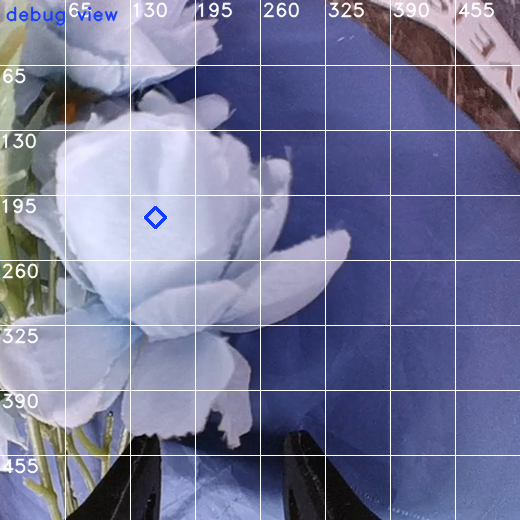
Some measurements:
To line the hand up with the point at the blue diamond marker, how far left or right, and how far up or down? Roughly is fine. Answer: 1 cm left; 7 cm up.
